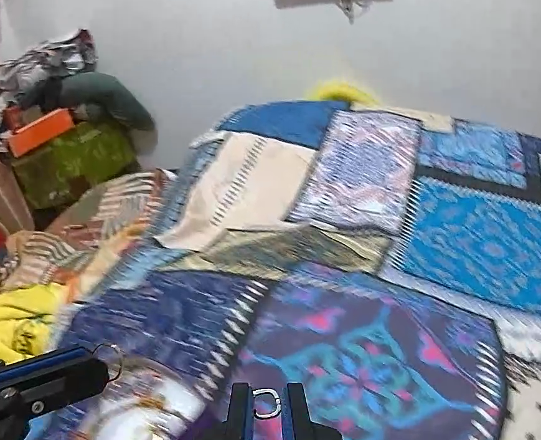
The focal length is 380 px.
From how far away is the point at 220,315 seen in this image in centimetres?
31.0

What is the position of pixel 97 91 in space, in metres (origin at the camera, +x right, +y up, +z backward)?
(-0.717, 0.577, -1.466)

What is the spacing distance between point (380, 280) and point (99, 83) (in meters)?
1.541

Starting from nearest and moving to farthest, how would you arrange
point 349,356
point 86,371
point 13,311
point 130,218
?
point 86,371 < point 349,356 < point 13,311 < point 130,218

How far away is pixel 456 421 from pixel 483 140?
569 mm

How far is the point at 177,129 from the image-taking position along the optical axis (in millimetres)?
1710

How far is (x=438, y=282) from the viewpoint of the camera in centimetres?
37.7

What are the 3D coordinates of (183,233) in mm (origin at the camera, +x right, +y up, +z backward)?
(-124, -17, -544)

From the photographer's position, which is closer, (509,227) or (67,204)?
(509,227)

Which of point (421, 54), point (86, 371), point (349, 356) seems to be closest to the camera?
point (86, 371)

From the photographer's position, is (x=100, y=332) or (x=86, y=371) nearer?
(x=86, y=371)

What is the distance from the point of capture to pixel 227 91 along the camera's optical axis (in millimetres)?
1531

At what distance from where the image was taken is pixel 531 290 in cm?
37.3

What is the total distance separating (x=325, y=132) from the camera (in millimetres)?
709

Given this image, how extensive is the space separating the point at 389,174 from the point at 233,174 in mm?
256

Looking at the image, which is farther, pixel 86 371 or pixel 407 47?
pixel 407 47

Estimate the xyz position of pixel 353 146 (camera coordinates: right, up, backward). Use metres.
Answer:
(0.146, 0.133, -0.667)

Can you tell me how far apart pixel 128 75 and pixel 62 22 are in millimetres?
519

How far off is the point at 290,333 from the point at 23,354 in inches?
16.25

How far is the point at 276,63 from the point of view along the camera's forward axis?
1400mm

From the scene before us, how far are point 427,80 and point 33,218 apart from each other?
6.017 feet

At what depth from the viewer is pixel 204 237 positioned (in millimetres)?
548

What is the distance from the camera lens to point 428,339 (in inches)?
10.40
